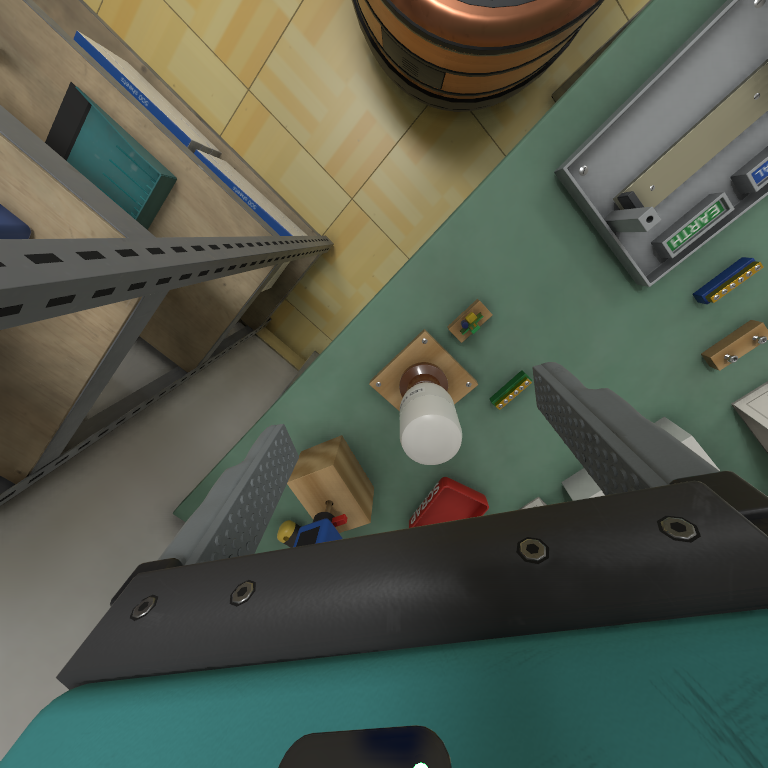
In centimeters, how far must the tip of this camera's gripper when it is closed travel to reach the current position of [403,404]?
20.3

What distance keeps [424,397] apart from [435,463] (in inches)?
2.55

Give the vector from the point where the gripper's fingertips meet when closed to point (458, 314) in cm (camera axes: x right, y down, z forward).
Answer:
(8.0, -9.8, 25.9)

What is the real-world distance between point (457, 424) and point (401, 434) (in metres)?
0.05

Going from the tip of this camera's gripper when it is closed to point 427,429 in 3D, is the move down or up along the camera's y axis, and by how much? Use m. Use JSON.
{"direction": "down", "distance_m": 0.028}

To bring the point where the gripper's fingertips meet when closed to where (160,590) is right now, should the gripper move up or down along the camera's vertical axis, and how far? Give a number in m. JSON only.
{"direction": "down", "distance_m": 0.027}

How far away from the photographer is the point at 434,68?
72.8 centimetres

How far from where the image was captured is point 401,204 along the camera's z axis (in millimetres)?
1091

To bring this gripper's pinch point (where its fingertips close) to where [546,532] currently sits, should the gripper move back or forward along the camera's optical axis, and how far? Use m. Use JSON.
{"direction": "back", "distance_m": 0.097}

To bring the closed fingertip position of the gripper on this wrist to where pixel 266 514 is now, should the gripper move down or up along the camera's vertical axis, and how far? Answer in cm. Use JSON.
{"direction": "down", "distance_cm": 3.5}

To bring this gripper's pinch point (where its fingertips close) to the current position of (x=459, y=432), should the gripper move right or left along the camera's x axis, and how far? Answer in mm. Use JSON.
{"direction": "right", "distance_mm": 60}

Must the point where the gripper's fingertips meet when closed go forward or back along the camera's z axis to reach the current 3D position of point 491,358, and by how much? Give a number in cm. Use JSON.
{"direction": "forward", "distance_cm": 27.9}

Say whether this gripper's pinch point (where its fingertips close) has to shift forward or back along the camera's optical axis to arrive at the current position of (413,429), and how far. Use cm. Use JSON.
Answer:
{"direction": "forward", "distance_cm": 15.8}

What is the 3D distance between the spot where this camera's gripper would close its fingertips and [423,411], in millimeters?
163

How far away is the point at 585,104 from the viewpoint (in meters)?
0.32

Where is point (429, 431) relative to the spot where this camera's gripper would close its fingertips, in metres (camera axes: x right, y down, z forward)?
(0.032, 0.029, 0.157)

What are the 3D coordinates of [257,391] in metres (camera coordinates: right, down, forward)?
(-0.371, 0.022, 0.993)

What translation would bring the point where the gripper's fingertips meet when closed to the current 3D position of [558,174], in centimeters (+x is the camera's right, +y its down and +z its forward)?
(16.7, -22.6, 19.1)

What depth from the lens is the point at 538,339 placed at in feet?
1.37

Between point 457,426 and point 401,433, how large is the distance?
0.172ft
